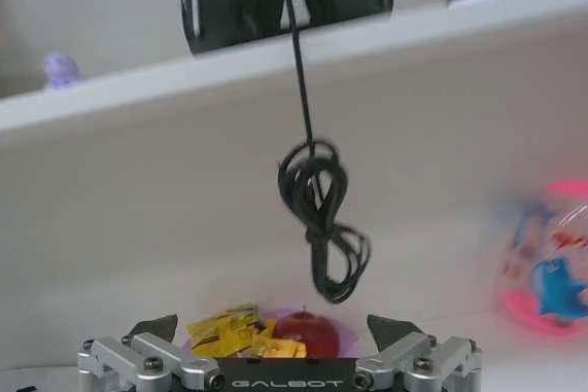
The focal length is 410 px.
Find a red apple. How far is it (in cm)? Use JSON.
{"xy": [305, 327], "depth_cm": 43.9}
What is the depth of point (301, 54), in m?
0.25
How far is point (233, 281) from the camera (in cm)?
54.1
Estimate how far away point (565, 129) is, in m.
0.48
